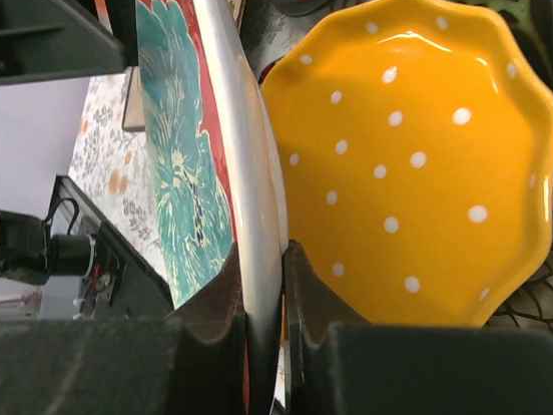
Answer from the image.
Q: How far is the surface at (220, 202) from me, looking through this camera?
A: 17.3 cm, roughly.
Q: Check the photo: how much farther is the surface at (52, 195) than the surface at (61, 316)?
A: My estimate is 13.5 cm.
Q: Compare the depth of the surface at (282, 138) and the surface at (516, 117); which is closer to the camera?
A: Should be the surface at (516, 117).
